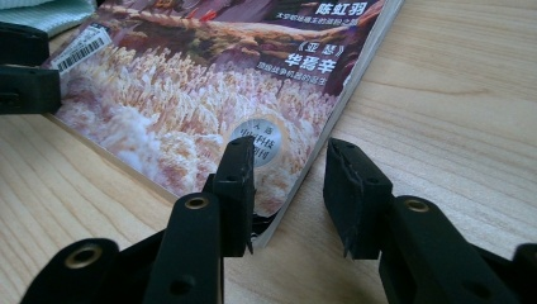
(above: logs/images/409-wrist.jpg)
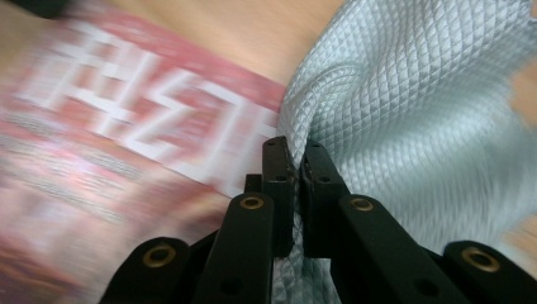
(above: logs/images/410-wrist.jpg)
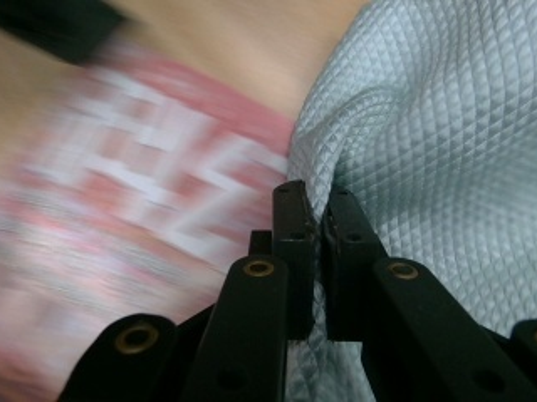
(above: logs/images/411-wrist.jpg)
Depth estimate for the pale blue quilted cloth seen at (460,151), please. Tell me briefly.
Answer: Roughly 9.9 centimeters from the viewpoint.
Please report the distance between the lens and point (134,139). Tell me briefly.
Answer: About 12.3 centimeters from the camera.
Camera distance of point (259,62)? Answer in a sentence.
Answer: That's 13.1 centimeters.
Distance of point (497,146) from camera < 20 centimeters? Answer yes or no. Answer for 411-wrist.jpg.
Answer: Yes.
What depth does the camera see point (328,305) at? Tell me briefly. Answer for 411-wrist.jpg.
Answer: 8.3 centimeters from the camera.
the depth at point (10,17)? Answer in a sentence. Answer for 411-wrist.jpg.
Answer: The camera is 9.7 centimeters from point (10,17).
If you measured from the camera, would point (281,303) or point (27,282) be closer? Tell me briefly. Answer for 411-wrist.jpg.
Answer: Going with point (281,303).
